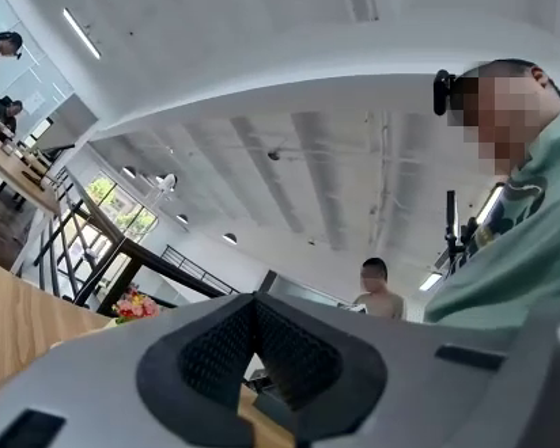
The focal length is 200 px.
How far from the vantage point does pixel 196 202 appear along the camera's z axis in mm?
8202

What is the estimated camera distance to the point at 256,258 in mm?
7281

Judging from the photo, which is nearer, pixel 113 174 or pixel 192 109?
pixel 192 109

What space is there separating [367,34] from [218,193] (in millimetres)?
6352

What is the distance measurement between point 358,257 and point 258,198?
3518 millimetres

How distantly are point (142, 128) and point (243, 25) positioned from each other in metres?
2.009

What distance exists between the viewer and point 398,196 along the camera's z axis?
3.195m

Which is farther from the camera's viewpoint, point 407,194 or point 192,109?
point 407,194

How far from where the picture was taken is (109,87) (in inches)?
125.38

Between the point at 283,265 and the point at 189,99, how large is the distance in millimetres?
6049

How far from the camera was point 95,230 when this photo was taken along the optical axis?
5912mm

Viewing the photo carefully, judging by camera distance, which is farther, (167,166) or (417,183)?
(167,166)

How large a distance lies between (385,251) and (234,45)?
5347 mm

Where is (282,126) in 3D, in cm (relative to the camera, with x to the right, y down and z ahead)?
(6.9, -167.9, 331.6)

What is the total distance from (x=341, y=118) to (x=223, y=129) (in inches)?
100.94

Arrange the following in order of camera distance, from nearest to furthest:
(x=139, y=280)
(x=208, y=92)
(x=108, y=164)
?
(x=208, y=92)
(x=108, y=164)
(x=139, y=280)

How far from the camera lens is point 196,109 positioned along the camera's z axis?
58.94 inches

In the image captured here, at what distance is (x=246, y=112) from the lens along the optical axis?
4.304ft

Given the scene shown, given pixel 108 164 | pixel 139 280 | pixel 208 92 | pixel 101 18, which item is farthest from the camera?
pixel 139 280

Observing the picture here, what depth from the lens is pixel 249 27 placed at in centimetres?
185.2

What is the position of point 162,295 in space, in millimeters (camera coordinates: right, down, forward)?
(-5001, 3306, 8063)

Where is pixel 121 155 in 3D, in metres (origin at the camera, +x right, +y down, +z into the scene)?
(-5.713, -2.339, 5.813)

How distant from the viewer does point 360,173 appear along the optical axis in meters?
3.297
